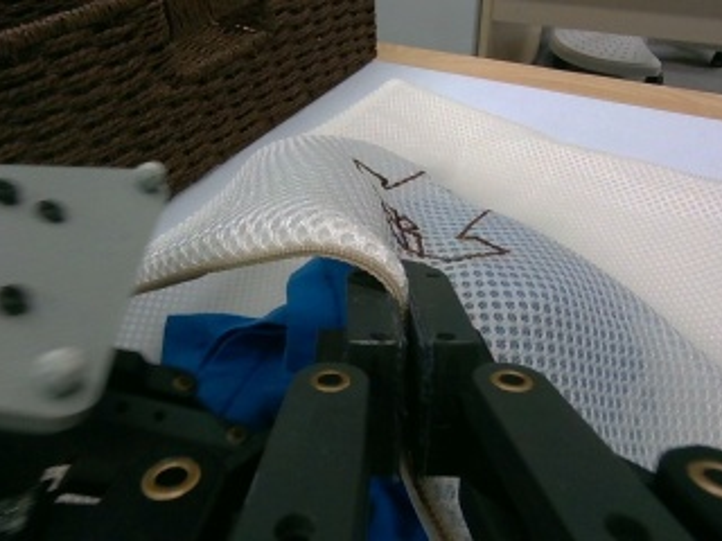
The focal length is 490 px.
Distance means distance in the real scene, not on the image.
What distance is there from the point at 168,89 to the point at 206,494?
28.7cm

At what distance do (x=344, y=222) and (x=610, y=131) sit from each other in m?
0.31

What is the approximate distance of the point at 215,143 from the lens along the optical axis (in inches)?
13.05

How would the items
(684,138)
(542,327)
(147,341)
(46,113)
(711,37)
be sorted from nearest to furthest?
(542,327) < (147,341) < (46,113) < (684,138) < (711,37)

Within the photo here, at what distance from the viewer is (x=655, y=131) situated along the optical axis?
1.105 ft

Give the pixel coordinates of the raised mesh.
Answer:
(571, 260)

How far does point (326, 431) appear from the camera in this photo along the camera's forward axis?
6.0 centimetres

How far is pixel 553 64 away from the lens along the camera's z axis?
1733 mm

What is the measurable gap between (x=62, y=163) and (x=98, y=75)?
0.05m

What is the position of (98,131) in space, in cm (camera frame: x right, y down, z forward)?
(-14.3, -7.5, 26.1)

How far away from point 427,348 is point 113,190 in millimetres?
65

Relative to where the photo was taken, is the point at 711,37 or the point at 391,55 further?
the point at 711,37

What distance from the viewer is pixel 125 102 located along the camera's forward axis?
0.883 feet

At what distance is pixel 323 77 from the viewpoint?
40.3 centimetres

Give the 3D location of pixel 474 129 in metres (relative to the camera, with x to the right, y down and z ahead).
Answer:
(0.078, -0.096, 0.336)

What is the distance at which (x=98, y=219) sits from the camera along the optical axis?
0.281 ft

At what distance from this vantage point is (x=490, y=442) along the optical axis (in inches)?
2.52

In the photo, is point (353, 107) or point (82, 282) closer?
point (82, 282)
